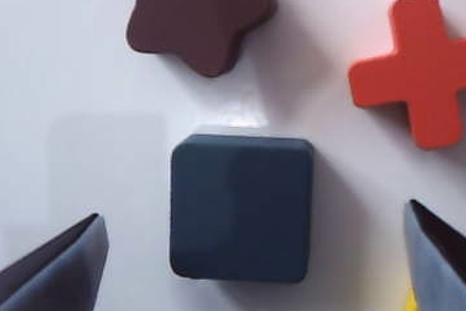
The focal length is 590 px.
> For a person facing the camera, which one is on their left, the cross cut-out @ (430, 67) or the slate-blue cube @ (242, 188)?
the cross cut-out
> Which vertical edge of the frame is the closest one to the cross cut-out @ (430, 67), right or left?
right
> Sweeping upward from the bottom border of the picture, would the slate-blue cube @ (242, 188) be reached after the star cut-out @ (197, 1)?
no
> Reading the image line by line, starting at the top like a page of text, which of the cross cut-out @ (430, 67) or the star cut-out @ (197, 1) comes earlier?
the star cut-out
